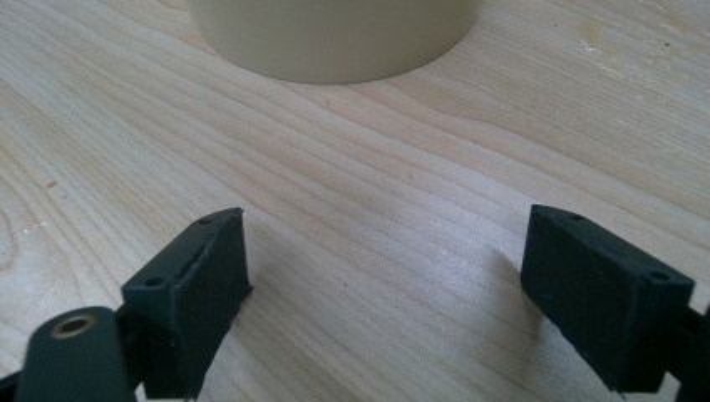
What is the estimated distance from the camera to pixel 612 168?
12.0 centimetres

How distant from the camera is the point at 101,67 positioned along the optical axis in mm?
143

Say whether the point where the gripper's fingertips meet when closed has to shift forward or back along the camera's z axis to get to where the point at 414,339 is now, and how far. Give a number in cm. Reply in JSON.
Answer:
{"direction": "back", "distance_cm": 1.8}

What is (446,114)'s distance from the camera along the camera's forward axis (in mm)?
131

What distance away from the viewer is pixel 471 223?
110 millimetres

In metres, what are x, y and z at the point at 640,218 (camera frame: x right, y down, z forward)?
(0.088, 0.005, 0.111)

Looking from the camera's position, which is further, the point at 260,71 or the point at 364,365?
the point at 260,71

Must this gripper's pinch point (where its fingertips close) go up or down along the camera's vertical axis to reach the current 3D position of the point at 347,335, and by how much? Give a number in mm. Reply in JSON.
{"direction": "down", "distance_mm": 27}

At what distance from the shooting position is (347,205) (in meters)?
0.113

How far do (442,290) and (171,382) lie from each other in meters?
0.068

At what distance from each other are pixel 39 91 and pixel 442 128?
0.497 feet

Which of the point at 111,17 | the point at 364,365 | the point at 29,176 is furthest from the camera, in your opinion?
the point at 111,17

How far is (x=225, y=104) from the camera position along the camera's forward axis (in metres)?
0.133

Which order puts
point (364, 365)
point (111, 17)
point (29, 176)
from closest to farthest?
point (364, 365)
point (29, 176)
point (111, 17)

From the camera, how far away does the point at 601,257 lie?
0.065 m

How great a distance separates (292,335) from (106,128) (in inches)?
3.94

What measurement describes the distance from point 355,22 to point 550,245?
0.292ft

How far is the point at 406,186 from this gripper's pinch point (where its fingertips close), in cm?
1.6

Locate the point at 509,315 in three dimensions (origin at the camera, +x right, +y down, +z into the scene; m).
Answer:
(0.042, 0.030, 0.097)

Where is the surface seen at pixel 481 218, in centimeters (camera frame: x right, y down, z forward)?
(3.9, 0.5, 11.1)

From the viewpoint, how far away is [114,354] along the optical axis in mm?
49

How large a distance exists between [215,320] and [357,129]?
0.261 ft

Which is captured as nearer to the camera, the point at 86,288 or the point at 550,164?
the point at 86,288

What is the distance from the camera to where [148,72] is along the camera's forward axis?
0.141m

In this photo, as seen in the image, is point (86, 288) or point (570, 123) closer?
point (86, 288)

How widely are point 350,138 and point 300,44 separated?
3.6 cm

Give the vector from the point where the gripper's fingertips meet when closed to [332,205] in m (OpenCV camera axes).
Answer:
(-0.016, -0.007, 0.001)
